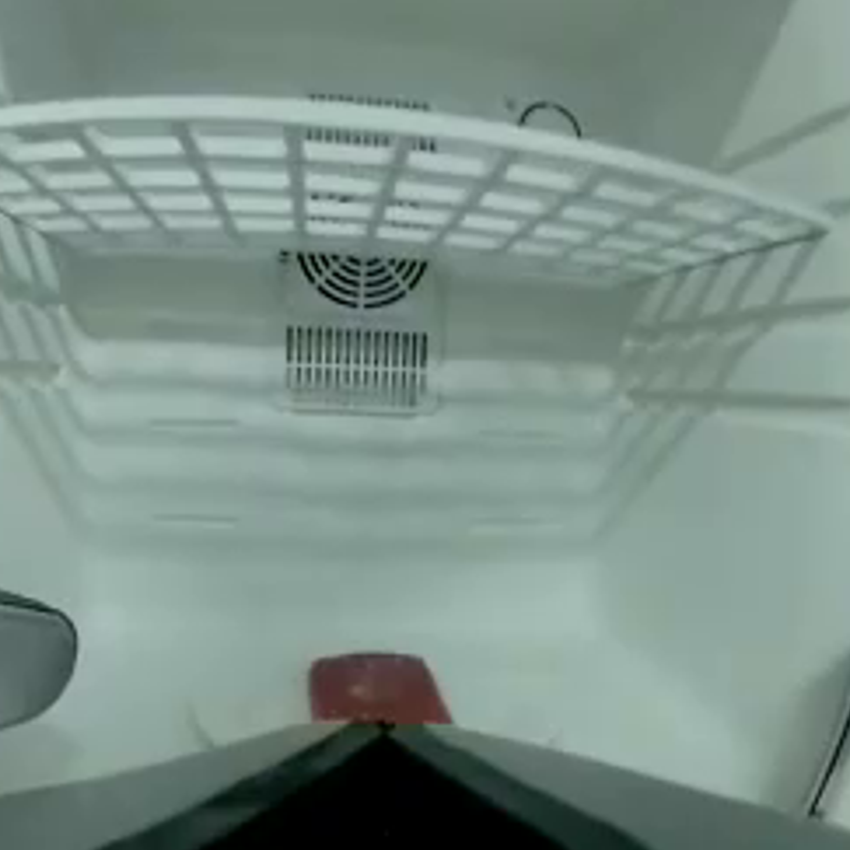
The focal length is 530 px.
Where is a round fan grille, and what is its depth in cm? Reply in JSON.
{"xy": [362, 281], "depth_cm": 29.8}
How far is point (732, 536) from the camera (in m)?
0.23
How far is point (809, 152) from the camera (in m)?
0.17
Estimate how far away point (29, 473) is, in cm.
24.5
